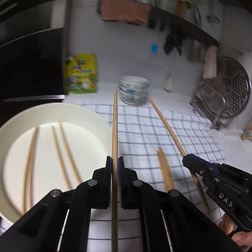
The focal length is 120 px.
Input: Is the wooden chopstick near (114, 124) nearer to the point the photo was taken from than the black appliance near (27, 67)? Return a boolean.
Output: True
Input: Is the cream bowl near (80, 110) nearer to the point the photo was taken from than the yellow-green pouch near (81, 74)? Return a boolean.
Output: True
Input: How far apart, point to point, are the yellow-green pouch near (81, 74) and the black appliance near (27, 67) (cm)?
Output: The distance is about 25.0 centimetres.
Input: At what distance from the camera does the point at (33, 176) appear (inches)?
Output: Estimated at 6.6 inches.
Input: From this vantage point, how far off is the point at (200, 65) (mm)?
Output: Its depth is about 483 millimetres.
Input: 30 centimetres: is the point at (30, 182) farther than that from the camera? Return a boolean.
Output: False
